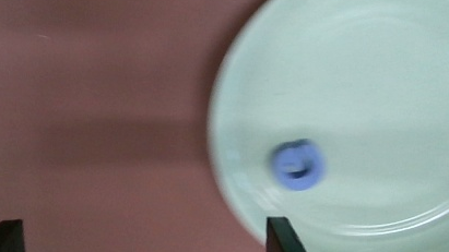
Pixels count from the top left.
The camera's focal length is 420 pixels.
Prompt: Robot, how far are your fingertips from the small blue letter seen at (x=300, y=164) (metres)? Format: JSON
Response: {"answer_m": 0.129}

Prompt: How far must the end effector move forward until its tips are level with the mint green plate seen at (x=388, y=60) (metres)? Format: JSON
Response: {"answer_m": 0.087}

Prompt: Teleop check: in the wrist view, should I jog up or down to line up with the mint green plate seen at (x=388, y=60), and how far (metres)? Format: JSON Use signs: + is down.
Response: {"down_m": -0.057}

